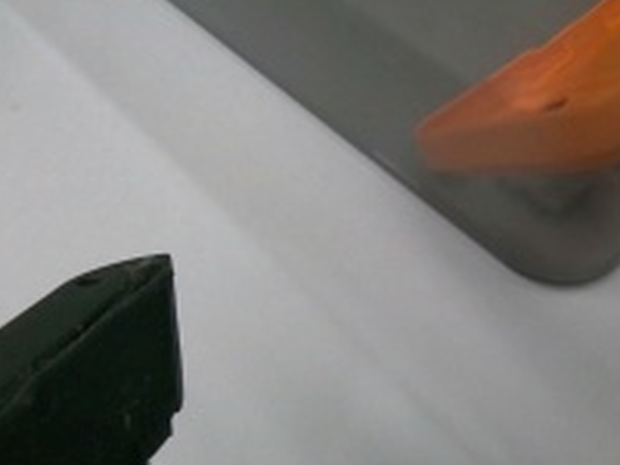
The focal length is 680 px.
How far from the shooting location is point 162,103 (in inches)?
8.64

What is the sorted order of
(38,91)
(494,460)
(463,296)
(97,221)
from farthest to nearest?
(38,91) → (97,221) → (463,296) → (494,460)

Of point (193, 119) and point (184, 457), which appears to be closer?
point (184, 457)

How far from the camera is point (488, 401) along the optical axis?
0.487ft

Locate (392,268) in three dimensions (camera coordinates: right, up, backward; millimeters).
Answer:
(21, -9, -173)

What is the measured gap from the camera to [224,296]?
0.18 meters

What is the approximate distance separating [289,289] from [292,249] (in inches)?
0.47

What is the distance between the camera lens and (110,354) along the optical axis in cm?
7.7

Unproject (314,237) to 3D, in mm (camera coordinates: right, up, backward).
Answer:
(2, -1, -182)

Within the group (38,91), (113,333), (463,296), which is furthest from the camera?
(38,91)

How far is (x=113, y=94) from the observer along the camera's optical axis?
225mm

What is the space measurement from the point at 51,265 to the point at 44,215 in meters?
0.02

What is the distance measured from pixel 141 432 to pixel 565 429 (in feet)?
0.32

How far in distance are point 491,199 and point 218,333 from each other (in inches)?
3.07

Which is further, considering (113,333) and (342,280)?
(342,280)

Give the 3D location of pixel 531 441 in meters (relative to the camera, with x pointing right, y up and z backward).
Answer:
(0.048, -0.046, -0.142)

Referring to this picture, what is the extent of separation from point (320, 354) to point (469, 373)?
0.04 m

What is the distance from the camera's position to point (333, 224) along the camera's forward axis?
183 millimetres

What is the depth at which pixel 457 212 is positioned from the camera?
0.18 meters

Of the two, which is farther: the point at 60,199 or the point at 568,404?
the point at 60,199

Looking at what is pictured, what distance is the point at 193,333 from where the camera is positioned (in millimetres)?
172

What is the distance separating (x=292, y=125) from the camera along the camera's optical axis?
20.6 cm

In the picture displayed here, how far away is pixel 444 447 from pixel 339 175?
0.08 m
